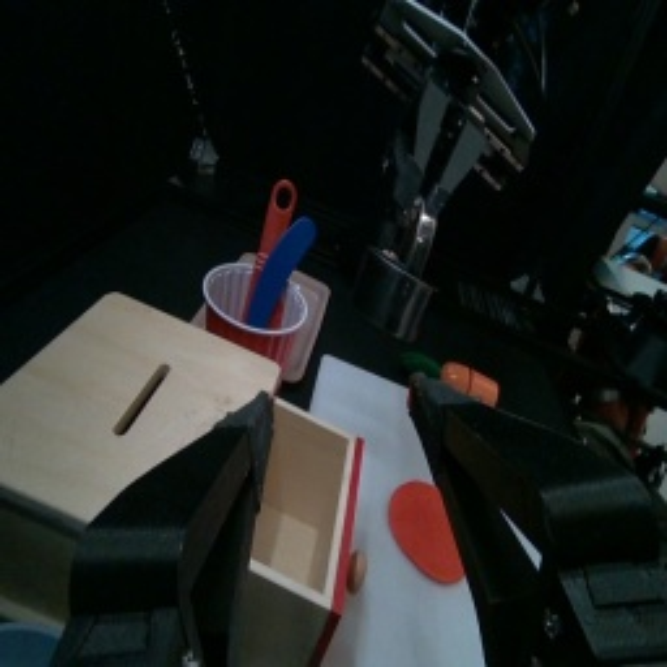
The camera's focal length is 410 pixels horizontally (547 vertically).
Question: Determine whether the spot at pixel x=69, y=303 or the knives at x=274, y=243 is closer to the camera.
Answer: the knives at x=274, y=243

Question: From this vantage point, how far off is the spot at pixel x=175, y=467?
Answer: 9.3 cm

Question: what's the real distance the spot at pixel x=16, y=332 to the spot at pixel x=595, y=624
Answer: 50.5 cm

